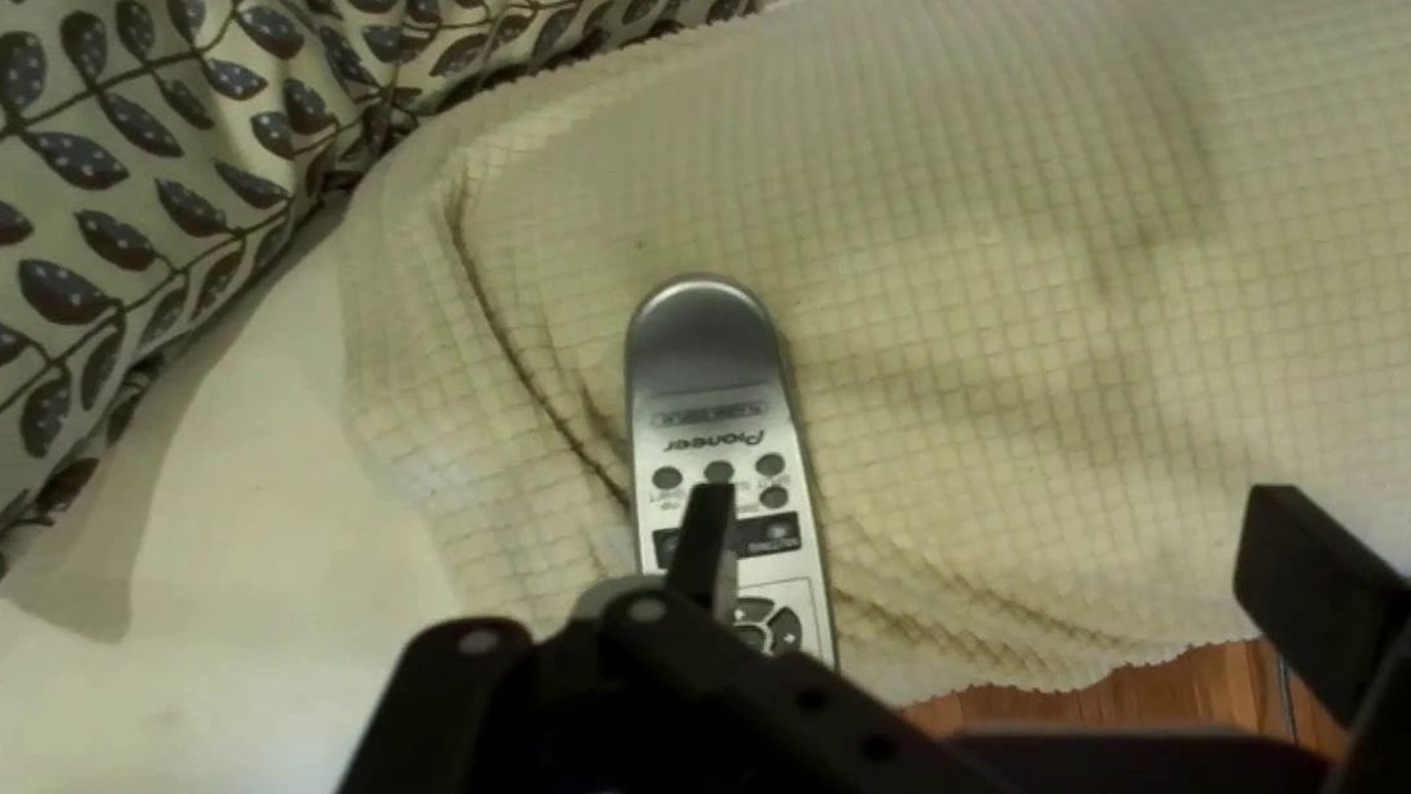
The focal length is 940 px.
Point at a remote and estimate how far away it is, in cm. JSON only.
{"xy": [703, 367], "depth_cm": 21.5}
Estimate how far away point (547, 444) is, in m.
0.236
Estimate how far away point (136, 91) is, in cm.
23.8
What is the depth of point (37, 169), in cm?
21.5
